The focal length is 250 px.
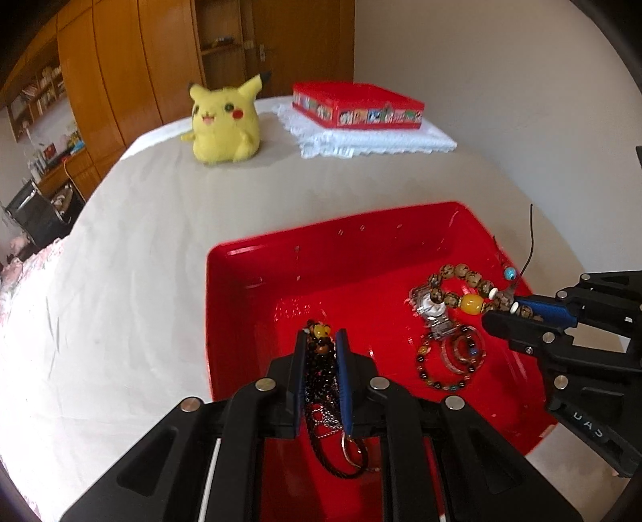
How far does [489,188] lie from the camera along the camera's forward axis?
0.36 meters

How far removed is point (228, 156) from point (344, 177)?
20.5 centimetres

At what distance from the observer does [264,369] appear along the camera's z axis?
0.19m

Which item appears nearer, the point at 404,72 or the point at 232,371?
the point at 232,371

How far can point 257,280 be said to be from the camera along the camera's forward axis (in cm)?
22.3

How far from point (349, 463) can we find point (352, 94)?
0.74 meters

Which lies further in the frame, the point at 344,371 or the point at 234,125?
the point at 234,125

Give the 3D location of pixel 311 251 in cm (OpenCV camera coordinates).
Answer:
(-0.8, -1.9, 21.7)

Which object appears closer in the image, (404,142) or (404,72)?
(404,142)

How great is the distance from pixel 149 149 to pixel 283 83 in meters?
1.92

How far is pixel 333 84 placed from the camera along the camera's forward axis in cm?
50.4

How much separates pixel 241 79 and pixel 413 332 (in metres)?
2.11

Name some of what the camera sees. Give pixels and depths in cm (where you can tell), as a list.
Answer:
- brown wooden bead bracelet (460, 277)
- dark bead bracelet (441, 370)
- black beaded necklace (319, 374)
- red tin box (357, 105): 37.8 cm
- red plastic tray (249, 305): 22.1 cm
- folded white lace cloth (370, 140)

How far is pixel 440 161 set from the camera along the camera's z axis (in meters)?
0.40

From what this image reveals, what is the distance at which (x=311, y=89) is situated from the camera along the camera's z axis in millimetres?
444

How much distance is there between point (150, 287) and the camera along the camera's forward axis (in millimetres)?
234

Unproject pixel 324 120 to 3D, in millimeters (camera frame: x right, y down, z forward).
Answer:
(7, -300, 416)

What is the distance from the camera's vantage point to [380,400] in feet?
0.24
